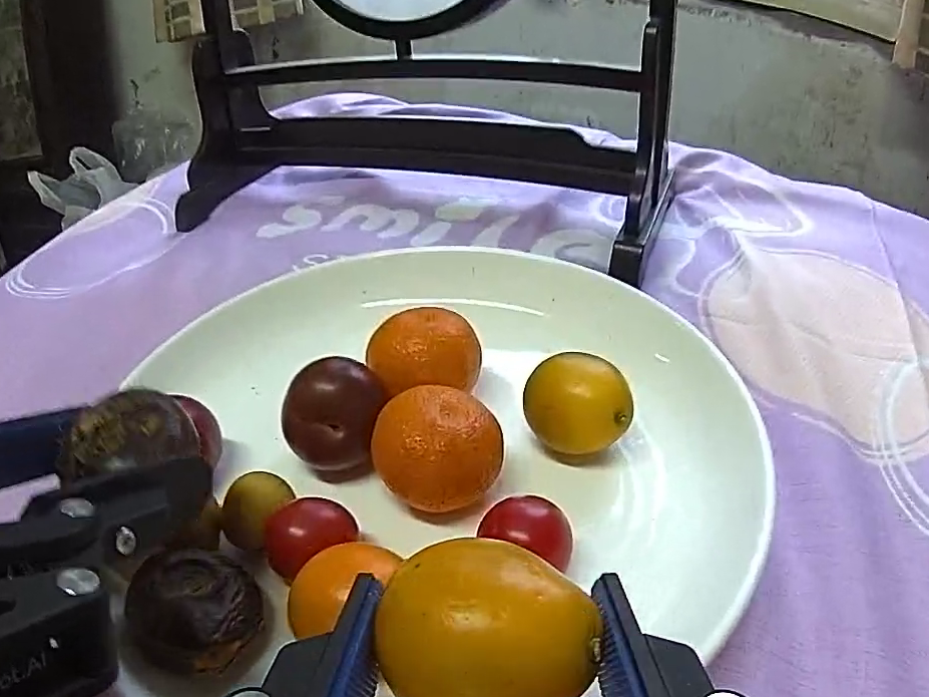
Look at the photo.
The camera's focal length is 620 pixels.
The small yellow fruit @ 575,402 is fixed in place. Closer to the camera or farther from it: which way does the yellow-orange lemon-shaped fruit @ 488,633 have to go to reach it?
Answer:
Farther
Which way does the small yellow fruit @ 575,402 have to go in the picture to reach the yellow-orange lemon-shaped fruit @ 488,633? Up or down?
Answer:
Down
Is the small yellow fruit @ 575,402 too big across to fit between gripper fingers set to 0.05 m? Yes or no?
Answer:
No
